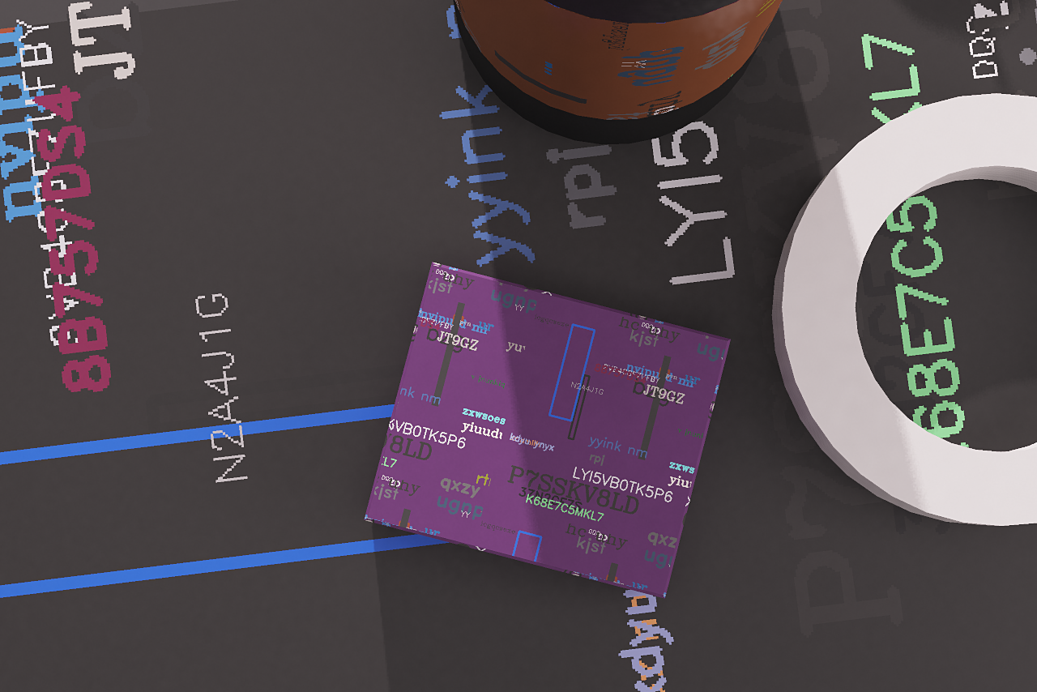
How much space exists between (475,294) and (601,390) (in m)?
0.041

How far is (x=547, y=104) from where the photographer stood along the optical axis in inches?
22.61

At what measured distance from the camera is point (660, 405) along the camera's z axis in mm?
582

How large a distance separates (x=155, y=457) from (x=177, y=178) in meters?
0.077

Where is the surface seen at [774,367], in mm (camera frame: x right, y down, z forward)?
(70, 6, 610)

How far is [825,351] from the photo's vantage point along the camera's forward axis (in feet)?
1.925

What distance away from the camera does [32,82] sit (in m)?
0.617

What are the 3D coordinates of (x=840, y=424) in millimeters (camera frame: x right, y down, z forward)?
(85, 21, 585)

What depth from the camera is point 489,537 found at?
579 millimetres

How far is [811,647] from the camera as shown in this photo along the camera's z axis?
1.985 feet

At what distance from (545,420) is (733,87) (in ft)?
0.364

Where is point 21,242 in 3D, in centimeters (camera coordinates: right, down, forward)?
(-13.7, -2.9, 61.3)

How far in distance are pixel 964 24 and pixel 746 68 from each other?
0.209 ft

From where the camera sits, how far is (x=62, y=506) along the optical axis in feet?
1.995

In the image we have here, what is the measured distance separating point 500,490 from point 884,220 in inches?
4.90

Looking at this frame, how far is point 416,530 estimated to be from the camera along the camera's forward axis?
57.9cm

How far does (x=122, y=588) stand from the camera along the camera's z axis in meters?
0.607
